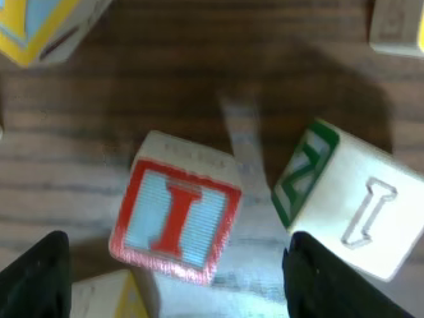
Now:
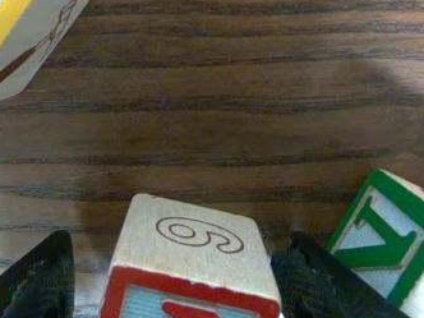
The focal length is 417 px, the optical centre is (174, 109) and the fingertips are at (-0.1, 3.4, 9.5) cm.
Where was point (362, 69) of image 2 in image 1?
[303, 48]
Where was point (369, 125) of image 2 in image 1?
[309, 89]
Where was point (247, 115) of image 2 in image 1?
[222, 81]
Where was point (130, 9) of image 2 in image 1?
[142, 5]
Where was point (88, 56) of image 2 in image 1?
[112, 37]
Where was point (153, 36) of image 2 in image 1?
[157, 24]
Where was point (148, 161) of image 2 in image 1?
[153, 113]
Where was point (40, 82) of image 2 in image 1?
[77, 55]
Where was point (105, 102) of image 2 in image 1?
[123, 70]
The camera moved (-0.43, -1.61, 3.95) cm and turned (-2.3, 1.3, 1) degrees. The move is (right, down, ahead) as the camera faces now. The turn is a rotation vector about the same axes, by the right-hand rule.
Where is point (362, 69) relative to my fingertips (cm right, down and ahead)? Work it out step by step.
In image 1: (303, 48)
Lens distortion: small
Corrected for the turn = (303, 48) rotated by (2.3, -1.3, -1) degrees = (292, 29)
Shift in x = 292 − 362 = -70 px
Pixels from centre = 292 − 174 = 118 px
Depth = (focal length × move right − pixels from centre × move ahead) / shift = (417 × (-0.43) − 118 × 3.95) / (-70) = (-179.31 − 466.1) / (-70) = -645.41 / (-70) = 9.2 cm
Right of the camera = (x − centre x) × depth / focal length = (362 − 174) × 9.2 / 417 = 4.1 cm
Down from the camera = (y − centre y) × depth / focal length = (69 − 109) × 9.2 / 417 = -0.9 cm
Offset = (right, down, depth) − fingertips = (4.1, -0.9, 9.2) − (-0.1, 3.4, 9.5) = (4.2, -4.3, -0.3) cm
Between the fingers? no
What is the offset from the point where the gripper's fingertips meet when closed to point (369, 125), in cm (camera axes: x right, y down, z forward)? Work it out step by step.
In image 1: (309, 89)
Lens distortion: small
Corrected for the turn = (309, 89) rotated by (2.3, -1.3, -1) degrees = (298, 70)
Shift in x = 298 − 369 = -71 px
Pixels from centre = 298 − 174 = 124 px
Depth = (focal length × move right − pixels from centre × move ahead) / shift = (417 × (-0.43) − 124 × 3.95) / (-71) = (-179.31 − 489.8) / (-71) = -669.11 / (-71) = 9.4 cm
Right of the camera = (x − centre x) × depth / focal length = (369 − 174) × 9.4 / 417 = 4.4 cm
Down from the camera = (y − centre y) × depth / focal length = (125 − 109) × 9.4 / 417 = 0.4 cm
Offset = (right, down, depth) − fingertips = (4.4, 0.4, 9.4) − (-0.1, 3.4, 9.5) = (4.5, -3.0, -0.1) cm
Between the fingers? no
